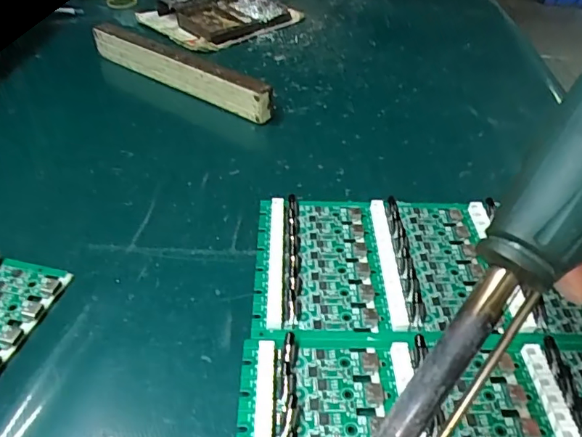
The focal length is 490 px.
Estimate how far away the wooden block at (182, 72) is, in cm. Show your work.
Opposite edges: (92, 31), (272, 108)
Actual size: about 17.2 cm
Size in pixels = sqrt((272 - 92)^2 + (108 - 31)^2) = 196 px
Distance from the camera = focal length * actual size / size in pixels = 490 * 17.2 / 196 = 43.0 cm
